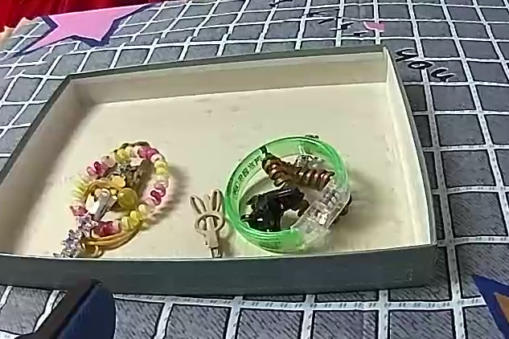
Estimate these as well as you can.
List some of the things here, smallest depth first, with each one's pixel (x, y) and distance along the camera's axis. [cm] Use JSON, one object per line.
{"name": "green bangle", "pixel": [314, 225], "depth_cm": 26.8}
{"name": "colorful bead bracelet", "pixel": [120, 192], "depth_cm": 30.2}

